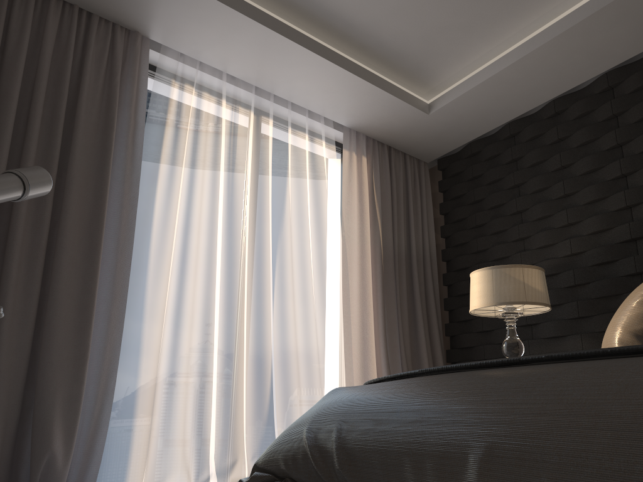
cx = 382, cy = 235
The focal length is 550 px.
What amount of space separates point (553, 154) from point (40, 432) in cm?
325

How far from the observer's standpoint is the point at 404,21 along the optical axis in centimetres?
328

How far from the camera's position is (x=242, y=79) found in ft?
11.6

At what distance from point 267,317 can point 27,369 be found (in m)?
1.27

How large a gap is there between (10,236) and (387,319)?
238 cm

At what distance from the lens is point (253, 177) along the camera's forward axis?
3.53m

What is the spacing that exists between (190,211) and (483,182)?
7.20 ft

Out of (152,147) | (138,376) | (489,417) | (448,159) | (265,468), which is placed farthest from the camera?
(448,159)

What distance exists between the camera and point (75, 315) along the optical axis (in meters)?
2.44

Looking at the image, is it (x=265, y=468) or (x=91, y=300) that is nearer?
(x=265, y=468)

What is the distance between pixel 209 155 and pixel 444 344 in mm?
2315

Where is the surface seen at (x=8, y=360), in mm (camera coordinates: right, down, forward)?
(-1506, 504, 2225)

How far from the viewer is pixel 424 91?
13.2 feet

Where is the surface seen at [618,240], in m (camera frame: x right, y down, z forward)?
(1.39, 0.03, 3.24)

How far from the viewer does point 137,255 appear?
2.85 m

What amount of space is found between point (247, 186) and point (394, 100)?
1.18m

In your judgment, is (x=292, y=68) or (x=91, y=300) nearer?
(x=91, y=300)

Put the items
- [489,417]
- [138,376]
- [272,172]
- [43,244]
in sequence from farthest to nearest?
[272,172], [138,376], [43,244], [489,417]

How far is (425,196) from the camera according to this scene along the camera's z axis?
4634 mm

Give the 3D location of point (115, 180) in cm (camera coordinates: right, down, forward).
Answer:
(-134, -28, 279)

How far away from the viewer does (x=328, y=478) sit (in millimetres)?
1362

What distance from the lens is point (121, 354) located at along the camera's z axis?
8.84 feet

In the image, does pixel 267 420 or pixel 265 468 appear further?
pixel 267 420
